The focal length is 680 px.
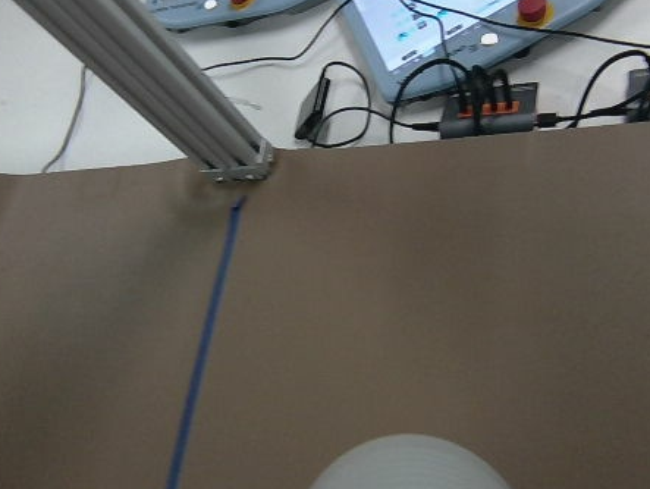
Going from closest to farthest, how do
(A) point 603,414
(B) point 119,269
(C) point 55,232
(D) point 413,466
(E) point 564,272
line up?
1. (D) point 413,466
2. (A) point 603,414
3. (E) point 564,272
4. (B) point 119,269
5. (C) point 55,232

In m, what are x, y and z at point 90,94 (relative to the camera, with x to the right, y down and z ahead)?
(-0.332, -0.213, 0.970)

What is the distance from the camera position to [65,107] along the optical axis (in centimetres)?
98.0

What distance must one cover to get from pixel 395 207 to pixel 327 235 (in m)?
0.06

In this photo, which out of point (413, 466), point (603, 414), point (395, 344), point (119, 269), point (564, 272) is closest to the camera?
point (413, 466)

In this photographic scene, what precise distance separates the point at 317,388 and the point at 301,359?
2.8 cm

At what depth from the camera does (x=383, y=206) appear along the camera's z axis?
0.57m

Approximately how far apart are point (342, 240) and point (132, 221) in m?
0.23

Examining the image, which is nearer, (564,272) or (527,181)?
(564,272)

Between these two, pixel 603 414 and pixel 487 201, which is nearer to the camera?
pixel 603 414

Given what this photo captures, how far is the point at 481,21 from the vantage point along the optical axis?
0.69 m

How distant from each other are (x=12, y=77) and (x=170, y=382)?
709mm

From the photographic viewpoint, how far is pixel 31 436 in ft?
2.05

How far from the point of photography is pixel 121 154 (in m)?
0.89

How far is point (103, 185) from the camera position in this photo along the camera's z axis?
72.1 cm

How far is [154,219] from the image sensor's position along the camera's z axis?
67.0 cm

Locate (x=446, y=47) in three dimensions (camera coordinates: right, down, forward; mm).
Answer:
(128, -207, 703)

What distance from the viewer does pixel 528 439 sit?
449 mm

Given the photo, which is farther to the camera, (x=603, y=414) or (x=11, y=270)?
(x=11, y=270)

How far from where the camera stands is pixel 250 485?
519mm

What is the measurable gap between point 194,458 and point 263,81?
0.47 meters

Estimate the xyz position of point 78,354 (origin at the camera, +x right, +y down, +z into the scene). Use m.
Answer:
(-0.227, 0.101, 0.641)

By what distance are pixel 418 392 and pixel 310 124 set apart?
0.36 metres
